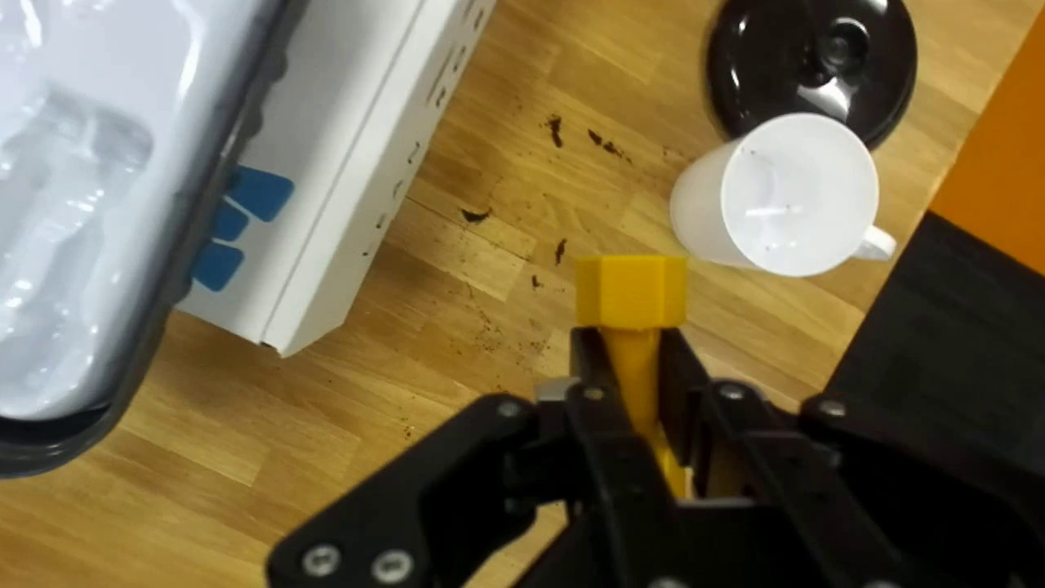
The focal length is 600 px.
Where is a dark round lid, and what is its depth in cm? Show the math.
Position in the image: (816, 60)
Edge pixels: (704, 75), (916, 75)
Apparent span = 916 − 704 = 212 px
Actual span ≈ 11.7 cm
Distance from the camera = focal length × actual span / apparent span = 600 × 11.7 / 212 = 33.1 cm
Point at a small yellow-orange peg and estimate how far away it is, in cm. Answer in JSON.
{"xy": [631, 291], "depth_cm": 16.1}
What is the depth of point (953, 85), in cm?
36.5
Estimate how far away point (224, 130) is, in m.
0.19
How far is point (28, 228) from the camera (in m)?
0.18
